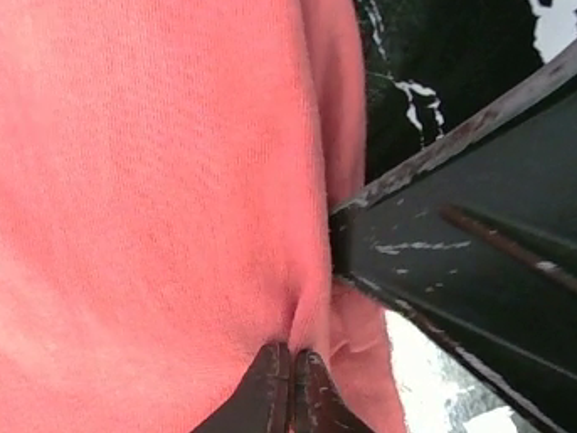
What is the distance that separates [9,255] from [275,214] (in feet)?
0.189

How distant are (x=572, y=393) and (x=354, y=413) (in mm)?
34

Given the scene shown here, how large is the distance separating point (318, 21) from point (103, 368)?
9.0 cm

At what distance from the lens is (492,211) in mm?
105

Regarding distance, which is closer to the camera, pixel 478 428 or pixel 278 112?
pixel 278 112

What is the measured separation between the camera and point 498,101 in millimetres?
99

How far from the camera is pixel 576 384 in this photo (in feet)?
0.317

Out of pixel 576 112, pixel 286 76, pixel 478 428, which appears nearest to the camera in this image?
pixel 576 112

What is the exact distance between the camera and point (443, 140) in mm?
111

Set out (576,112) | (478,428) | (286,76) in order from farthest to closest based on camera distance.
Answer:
(478,428) → (286,76) → (576,112)

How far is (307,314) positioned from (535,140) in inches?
2.47

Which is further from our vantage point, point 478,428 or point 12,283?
point 478,428

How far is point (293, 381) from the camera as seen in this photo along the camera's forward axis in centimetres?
13.0

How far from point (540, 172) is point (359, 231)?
0.140 feet

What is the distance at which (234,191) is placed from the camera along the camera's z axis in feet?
0.457

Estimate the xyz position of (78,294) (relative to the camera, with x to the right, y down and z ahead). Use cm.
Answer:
(-4.6, 1.7, 14.3)

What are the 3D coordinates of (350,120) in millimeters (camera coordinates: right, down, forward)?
(14, -22, 154)

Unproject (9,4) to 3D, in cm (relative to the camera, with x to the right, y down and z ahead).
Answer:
(-5.7, -4.3, 13.9)

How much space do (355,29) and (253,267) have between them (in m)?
0.057

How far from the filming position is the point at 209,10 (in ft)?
0.439

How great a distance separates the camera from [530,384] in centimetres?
10.2

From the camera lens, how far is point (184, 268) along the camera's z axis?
0.143 m

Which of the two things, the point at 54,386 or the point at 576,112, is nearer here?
the point at 576,112
